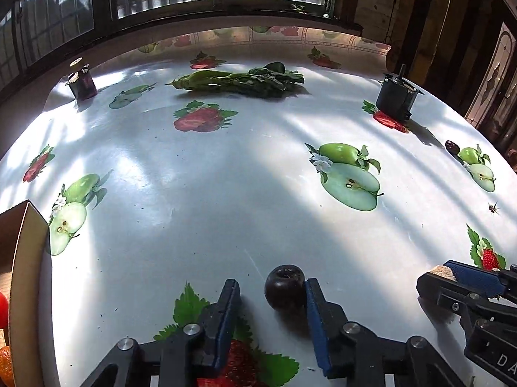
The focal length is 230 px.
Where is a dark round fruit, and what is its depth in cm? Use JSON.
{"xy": [285, 291], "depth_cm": 11.2}
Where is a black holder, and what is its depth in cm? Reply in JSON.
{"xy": [396, 99], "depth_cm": 26.6}
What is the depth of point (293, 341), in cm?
11.5
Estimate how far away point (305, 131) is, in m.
0.229
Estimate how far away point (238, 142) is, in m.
0.207
